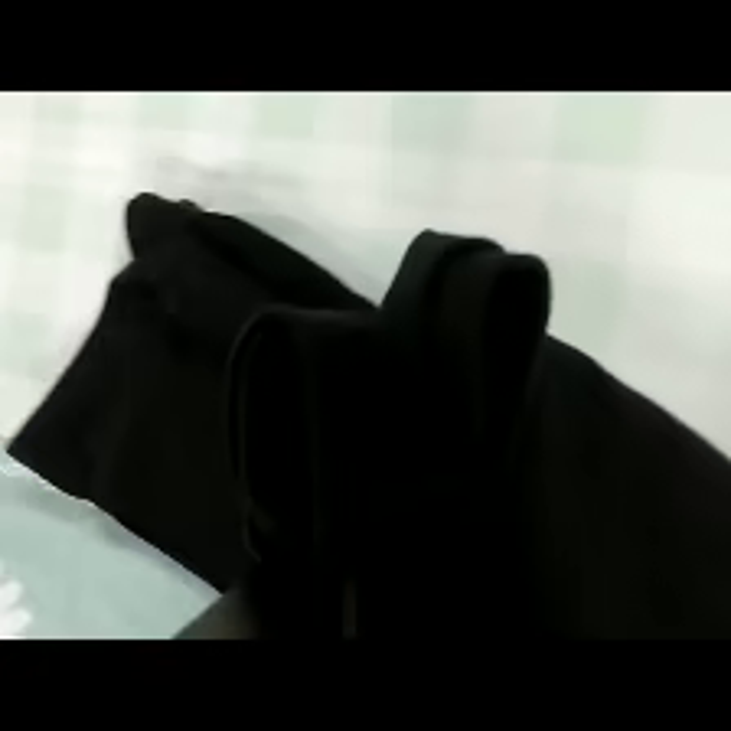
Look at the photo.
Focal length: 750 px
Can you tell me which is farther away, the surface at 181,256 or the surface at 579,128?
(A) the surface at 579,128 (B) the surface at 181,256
(B) the surface at 181,256

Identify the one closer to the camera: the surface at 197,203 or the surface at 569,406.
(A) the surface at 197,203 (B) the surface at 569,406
(B) the surface at 569,406

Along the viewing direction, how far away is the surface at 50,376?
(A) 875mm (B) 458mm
(B) 458mm

